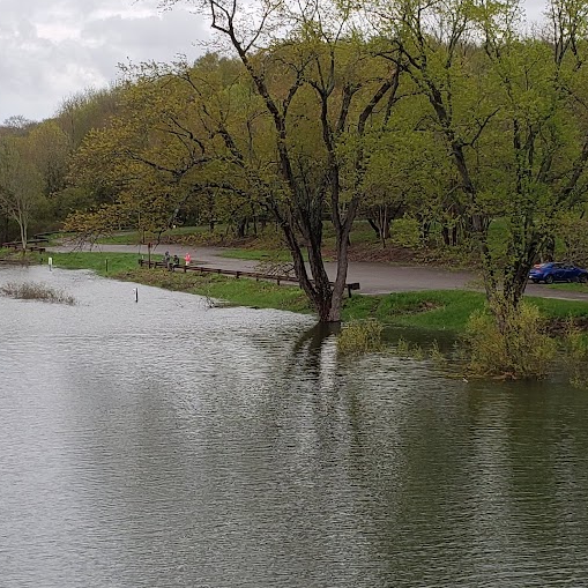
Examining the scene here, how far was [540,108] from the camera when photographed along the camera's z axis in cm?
3580

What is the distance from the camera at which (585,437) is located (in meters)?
25.6

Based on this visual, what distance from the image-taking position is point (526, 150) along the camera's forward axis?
37.6 meters

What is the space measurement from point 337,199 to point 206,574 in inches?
1181

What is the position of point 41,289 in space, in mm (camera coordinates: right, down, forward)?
(-14300, -239, 62791)

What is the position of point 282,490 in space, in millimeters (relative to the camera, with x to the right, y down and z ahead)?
(-230, 3879, 21547)

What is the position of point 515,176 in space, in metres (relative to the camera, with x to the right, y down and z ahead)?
(7.67, -4.07, 37.99)

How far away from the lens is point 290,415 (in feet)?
94.1

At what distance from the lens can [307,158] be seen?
1779 inches

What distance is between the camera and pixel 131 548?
18143 mm

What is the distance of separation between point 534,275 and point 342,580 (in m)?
38.5

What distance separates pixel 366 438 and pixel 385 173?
17171mm

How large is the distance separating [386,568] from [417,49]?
25.1m

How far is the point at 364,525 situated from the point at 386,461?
4.50 m

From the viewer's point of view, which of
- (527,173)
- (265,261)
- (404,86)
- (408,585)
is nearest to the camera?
(408,585)

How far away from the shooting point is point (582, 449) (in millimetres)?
24407

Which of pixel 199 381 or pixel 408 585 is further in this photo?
pixel 199 381

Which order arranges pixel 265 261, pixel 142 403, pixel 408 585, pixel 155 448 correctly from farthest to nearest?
pixel 265 261
pixel 142 403
pixel 155 448
pixel 408 585

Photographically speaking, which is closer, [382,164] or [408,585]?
[408,585]

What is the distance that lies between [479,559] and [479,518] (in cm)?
226

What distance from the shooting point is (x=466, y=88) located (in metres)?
37.8

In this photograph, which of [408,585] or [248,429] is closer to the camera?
[408,585]

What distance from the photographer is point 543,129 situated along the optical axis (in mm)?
37042
